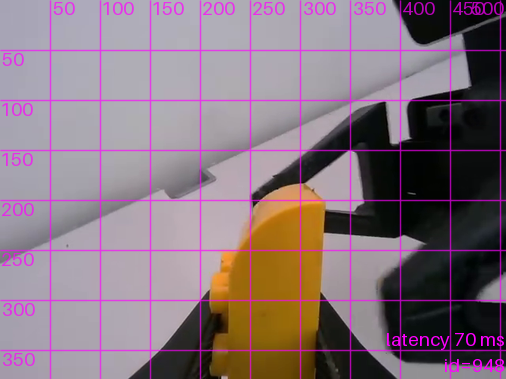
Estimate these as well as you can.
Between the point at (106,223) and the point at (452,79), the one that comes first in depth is the point at (106,223).
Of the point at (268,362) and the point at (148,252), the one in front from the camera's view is the point at (268,362).
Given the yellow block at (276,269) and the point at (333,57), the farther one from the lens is the point at (333,57).
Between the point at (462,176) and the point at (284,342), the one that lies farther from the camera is the point at (462,176).
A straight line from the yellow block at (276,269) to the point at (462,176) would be 9.7 cm long.
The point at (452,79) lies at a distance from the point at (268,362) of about 75.9 cm.
